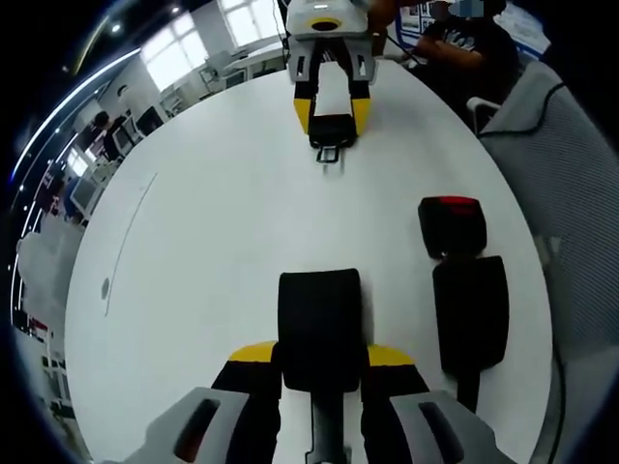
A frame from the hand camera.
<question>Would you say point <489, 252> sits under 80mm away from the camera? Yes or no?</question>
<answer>No.</answer>
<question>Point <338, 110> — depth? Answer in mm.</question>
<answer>Around 257mm.</answer>
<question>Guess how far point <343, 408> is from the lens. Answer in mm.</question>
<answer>Around 105mm.</answer>
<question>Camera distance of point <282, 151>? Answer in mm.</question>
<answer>Around 229mm.</answer>
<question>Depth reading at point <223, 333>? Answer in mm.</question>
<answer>Around 143mm.</answer>
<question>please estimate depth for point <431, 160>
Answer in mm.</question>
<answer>Around 183mm.</answer>
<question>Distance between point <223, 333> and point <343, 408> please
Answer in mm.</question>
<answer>Around 108mm.</answer>
